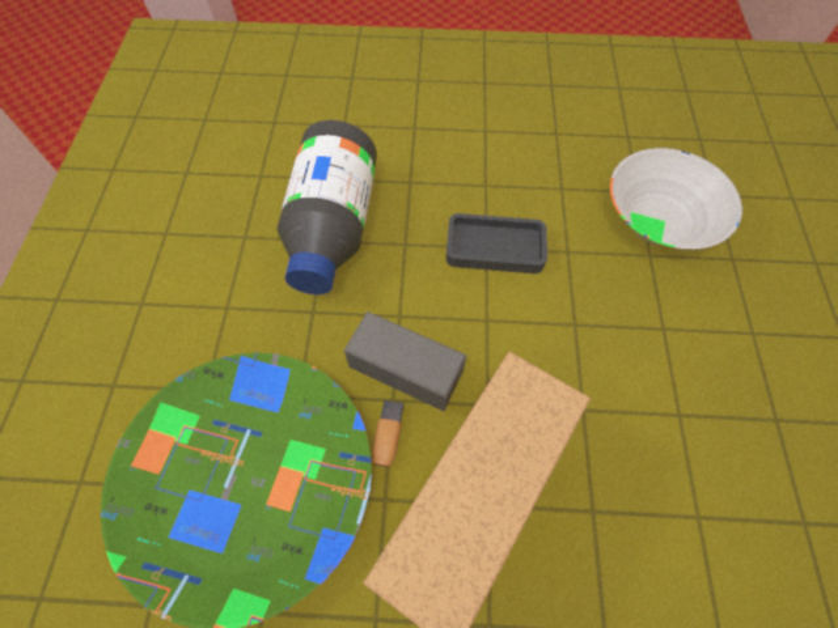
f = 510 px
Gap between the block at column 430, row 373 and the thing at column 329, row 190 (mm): 30
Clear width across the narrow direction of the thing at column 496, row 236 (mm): 32
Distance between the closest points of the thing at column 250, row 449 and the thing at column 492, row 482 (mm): 20
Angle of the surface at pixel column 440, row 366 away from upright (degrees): 90
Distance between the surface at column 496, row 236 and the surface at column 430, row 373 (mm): 128
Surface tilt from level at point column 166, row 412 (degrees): 25
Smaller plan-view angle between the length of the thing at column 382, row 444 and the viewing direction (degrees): 10
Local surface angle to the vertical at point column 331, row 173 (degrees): 76
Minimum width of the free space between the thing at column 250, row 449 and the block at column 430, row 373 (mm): 15
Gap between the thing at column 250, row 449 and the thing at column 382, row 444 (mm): 7
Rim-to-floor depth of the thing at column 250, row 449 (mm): 11
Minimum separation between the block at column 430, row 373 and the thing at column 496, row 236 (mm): 69
